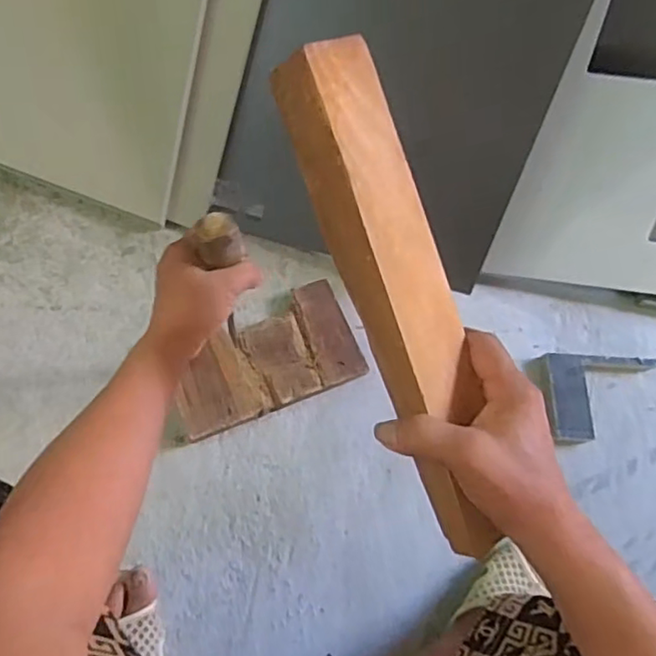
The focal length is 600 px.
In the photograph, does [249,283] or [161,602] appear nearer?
[249,283]

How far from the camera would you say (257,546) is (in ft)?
2.068

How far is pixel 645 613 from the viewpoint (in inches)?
12.78

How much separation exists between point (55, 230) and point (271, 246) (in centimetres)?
27.5

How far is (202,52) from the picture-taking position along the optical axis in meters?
0.627

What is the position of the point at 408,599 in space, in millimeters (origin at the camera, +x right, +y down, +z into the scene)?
(78, 275, 635)

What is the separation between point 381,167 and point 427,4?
348 millimetres

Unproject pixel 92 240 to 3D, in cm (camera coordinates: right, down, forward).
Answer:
(-29.7, -11.0, 71.5)

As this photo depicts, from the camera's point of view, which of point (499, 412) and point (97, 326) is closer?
point (499, 412)

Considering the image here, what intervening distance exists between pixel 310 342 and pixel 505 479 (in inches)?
15.10

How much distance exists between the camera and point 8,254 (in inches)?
27.21

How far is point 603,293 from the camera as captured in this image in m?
0.785

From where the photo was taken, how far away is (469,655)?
54.0cm

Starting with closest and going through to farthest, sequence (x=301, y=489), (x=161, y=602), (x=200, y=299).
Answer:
(x=200, y=299), (x=161, y=602), (x=301, y=489)

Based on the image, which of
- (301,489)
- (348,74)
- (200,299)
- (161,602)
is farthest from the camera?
(301,489)

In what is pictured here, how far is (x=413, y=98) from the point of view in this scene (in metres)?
0.655

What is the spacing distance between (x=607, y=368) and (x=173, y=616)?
0.571 metres

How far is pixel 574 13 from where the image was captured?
57.7cm

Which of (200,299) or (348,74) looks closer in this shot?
(348,74)

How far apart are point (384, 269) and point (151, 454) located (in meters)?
0.184

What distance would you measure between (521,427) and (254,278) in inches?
8.94

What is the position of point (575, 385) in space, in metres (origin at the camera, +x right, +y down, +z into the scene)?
(0.280, 0.064, 0.730)

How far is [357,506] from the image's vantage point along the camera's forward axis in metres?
0.663
